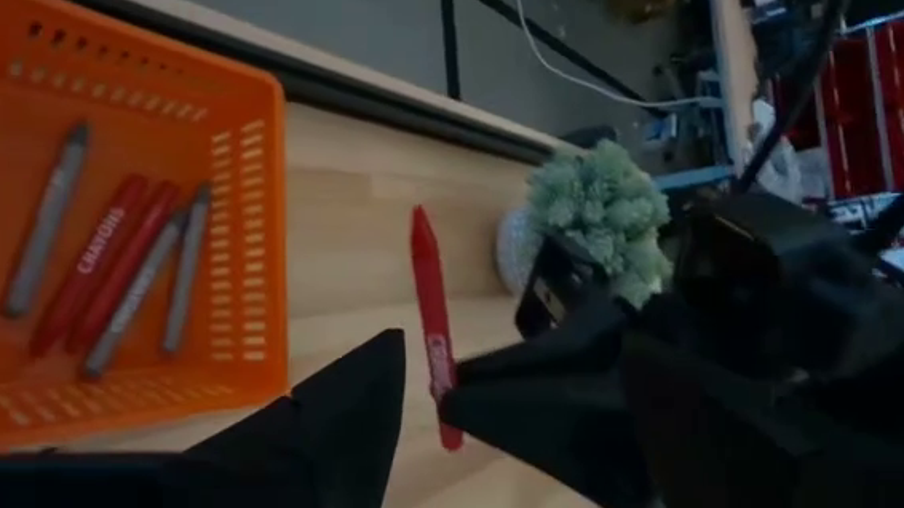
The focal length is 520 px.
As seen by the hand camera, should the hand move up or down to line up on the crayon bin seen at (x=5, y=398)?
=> down
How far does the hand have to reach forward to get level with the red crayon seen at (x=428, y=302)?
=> 0.032 meters
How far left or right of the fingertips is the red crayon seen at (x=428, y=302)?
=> 0.022 meters left
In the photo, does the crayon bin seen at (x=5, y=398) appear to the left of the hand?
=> yes
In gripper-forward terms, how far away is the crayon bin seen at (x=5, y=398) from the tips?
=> 0.065 meters
